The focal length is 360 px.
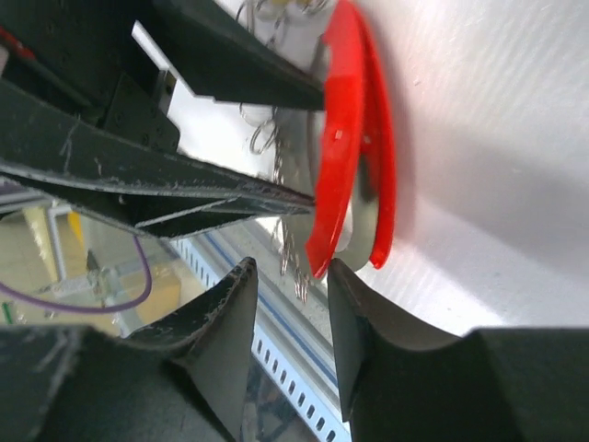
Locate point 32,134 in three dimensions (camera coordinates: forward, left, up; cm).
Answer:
(9.7, 7.2, 2.4)

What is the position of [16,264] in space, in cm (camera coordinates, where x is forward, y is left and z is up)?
(279.3, 220.5, -32.5)

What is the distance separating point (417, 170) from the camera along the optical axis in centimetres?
15.6

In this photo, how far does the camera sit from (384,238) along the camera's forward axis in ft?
0.538

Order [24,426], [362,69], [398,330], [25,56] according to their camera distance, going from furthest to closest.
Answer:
[362,69]
[25,56]
[398,330]
[24,426]

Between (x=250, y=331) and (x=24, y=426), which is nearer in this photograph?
(x=24, y=426)

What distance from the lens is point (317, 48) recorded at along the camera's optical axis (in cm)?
18.2

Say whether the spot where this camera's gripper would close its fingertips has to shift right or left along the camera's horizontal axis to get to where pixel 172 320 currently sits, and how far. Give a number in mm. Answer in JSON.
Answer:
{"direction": "left", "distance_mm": 27}

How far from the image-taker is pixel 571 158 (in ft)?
0.376

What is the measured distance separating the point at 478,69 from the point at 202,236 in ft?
0.871

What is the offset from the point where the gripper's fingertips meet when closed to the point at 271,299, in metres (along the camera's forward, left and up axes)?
(0.124, 0.017, -0.040)

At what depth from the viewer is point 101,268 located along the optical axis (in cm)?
74.5

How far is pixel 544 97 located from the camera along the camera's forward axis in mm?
116

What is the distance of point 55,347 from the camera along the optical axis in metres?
0.033

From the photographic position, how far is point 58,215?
1.795m

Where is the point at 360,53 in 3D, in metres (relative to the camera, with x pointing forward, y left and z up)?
(0.140, -0.025, 0.066)

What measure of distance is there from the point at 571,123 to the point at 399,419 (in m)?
0.110

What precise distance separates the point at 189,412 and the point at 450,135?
0.132 meters

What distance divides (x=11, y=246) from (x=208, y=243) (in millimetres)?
3484

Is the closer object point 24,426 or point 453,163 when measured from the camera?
point 24,426

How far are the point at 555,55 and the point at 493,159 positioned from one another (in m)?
0.036

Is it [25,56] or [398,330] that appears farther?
[25,56]

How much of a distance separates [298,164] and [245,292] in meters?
0.117

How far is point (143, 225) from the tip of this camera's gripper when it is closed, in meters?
0.070

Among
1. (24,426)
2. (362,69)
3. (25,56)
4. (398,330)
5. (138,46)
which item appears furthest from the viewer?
(138,46)

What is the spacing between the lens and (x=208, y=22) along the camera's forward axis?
14.0 centimetres

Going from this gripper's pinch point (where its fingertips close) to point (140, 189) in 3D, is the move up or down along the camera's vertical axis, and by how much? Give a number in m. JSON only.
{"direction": "up", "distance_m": 0.029}
